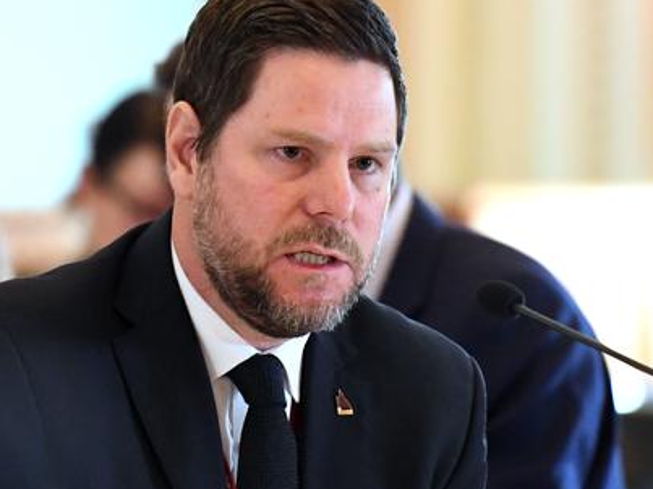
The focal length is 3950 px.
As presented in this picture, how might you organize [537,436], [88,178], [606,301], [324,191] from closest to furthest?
[324,191] < [537,436] < [88,178] < [606,301]

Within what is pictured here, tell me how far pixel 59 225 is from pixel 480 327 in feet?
22.7

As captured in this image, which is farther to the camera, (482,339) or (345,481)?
(482,339)

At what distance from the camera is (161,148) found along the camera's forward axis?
26.5 ft

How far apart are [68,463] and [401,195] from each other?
2207 millimetres

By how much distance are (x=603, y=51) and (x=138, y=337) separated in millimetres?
7442

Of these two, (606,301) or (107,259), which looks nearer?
(107,259)

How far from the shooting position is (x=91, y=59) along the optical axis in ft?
42.3

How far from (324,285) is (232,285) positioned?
133 millimetres

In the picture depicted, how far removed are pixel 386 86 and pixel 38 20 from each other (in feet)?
27.8

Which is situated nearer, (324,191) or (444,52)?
(324,191)

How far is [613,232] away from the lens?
1047cm

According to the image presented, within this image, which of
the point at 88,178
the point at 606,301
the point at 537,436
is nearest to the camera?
the point at 537,436

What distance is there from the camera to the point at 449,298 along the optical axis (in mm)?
6088

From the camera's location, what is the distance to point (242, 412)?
464 centimetres

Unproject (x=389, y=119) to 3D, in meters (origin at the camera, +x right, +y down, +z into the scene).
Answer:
(0.07, -0.14, 4.49)

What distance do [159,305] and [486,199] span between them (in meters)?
5.91

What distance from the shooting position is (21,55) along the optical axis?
42.5 feet

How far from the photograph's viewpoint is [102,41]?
12.9m

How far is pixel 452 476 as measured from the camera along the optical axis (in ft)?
15.9

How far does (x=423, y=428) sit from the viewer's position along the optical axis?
15.7 feet

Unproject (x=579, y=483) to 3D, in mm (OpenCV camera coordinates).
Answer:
(376, 355, 5883)

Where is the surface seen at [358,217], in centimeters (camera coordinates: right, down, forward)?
(4, -3, 443)
